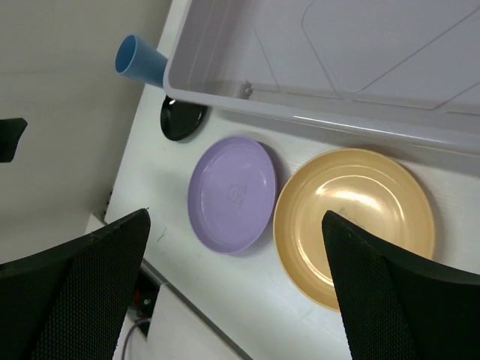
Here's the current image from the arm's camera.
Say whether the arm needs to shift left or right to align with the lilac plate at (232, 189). From what I can see, left.
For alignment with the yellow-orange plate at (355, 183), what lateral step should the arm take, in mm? 147mm to the right, approximately.
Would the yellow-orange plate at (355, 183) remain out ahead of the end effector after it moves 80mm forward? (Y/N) Y.
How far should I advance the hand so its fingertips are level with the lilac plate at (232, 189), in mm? 237mm along the approach axis.
